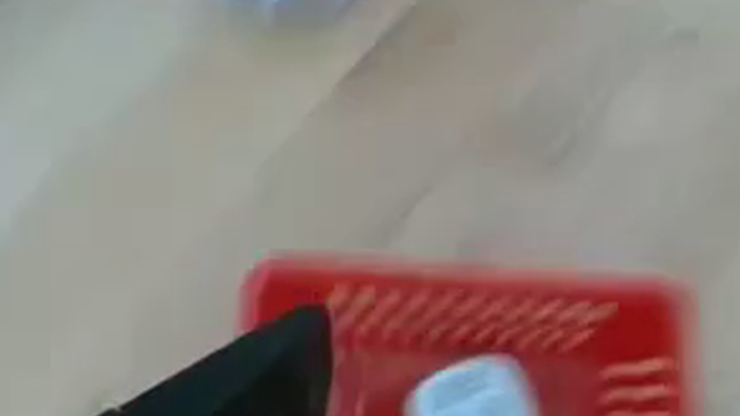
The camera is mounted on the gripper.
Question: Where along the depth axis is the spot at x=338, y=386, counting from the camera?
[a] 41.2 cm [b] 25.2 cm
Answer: [b] 25.2 cm

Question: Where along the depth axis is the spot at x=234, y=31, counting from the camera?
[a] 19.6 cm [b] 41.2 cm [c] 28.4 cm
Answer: [c] 28.4 cm

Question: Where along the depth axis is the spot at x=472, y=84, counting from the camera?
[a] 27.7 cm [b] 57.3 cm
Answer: [a] 27.7 cm

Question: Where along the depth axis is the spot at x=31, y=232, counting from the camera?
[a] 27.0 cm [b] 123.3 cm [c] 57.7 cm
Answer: [a] 27.0 cm

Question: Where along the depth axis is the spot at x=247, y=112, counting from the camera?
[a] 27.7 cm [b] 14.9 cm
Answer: [a] 27.7 cm

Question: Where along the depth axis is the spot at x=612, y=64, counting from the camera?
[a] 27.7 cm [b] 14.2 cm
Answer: [a] 27.7 cm

